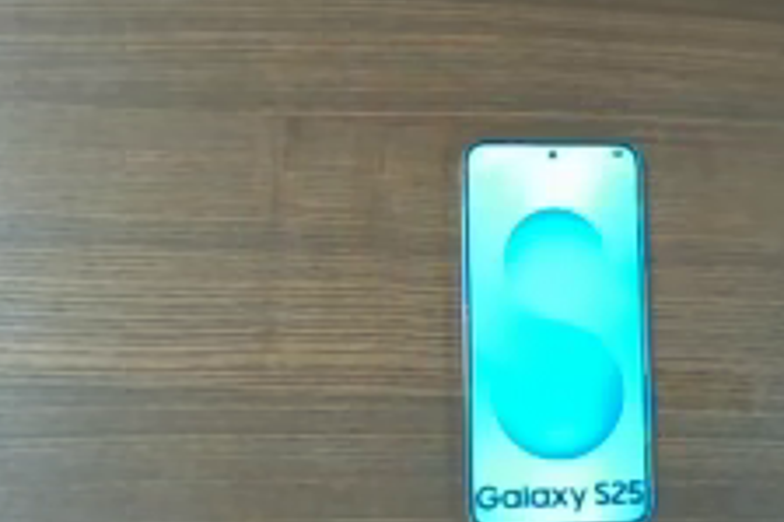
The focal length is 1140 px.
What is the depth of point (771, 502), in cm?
44.6
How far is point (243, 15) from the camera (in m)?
0.434
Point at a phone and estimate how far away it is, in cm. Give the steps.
Position in the image: (551, 197)
Endpoints: (467, 337), (646, 333)
Size in pixels = √((646 − 467)² + (337 − 333)²) = 179 px
Actual size ≈ 6.9 cm
Depth = focal length × actual size / size in pixels = 1140 × 6.9 / 179 = 43.9 cm
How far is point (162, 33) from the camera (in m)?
0.428
